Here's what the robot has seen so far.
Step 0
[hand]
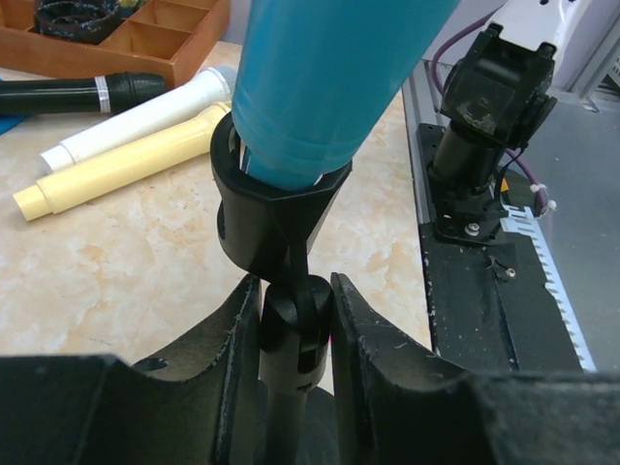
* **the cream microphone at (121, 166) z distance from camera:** 0.367 meters.
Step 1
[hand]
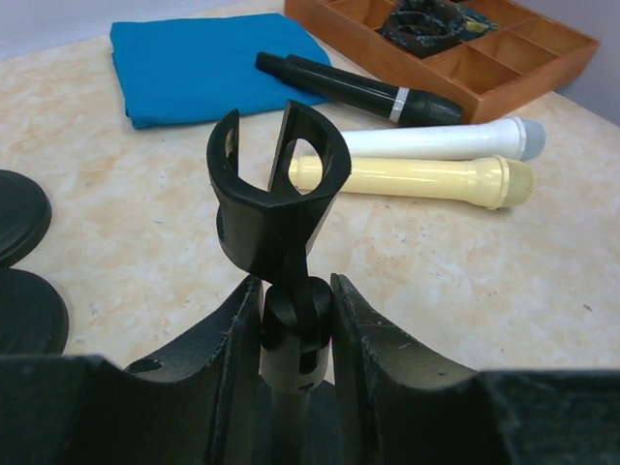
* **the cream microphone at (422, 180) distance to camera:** 0.385 meters.
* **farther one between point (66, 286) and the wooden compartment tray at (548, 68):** The wooden compartment tray at (548, 68).
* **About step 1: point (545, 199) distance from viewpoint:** 0.424 meters.
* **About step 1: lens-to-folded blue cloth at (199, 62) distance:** 0.479 meters.
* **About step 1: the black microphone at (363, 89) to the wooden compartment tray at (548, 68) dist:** 0.240 meters.
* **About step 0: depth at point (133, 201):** 0.374 meters.
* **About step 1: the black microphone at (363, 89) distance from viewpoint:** 0.453 meters.
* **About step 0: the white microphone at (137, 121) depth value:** 0.406 meters.
